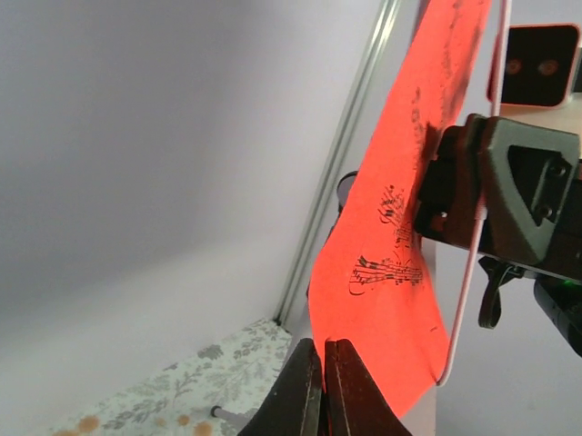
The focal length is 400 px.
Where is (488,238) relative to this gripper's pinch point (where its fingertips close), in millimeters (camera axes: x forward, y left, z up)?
(92, -89, 24)

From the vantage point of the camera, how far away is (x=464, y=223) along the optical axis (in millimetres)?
175

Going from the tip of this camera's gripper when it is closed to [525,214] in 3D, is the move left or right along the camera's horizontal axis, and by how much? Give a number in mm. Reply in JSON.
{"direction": "right", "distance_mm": 92}

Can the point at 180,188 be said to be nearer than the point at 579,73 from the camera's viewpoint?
No

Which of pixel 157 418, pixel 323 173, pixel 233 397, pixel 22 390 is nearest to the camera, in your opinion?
pixel 22 390

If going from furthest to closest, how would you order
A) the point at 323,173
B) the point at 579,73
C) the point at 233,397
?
the point at 323,173 → the point at 233,397 → the point at 579,73

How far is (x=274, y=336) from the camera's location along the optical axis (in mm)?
952

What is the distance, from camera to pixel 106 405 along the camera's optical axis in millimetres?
669

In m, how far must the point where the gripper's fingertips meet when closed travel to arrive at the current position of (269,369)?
0.808

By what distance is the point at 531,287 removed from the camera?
2.277 ft

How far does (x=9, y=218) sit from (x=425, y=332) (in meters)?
0.436

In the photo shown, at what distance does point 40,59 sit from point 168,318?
0.461 meters

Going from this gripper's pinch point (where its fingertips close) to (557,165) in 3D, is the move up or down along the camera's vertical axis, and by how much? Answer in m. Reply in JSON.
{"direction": "up", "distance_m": 0.059}

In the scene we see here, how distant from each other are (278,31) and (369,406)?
63.2 centimetres

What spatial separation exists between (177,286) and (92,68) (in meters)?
0.383

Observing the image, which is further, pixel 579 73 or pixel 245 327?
pixel 245 327

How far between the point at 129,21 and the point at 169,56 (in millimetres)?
62

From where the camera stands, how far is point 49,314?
20.46 inches

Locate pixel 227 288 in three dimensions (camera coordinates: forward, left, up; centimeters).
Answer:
(81.6, 12.8, -14.4)

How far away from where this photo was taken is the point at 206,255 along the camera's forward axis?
71.4 centimetres

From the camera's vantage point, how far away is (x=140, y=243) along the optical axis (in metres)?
0.584

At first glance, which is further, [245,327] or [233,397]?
[245,327]

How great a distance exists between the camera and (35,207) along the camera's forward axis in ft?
1.465

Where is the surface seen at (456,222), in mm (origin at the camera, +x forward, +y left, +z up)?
(176, -76, -2)

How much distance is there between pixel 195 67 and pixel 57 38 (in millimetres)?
167

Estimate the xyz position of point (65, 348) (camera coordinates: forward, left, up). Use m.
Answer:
(0.565, 0.311, -0.181)

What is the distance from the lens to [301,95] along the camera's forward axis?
0.719 m
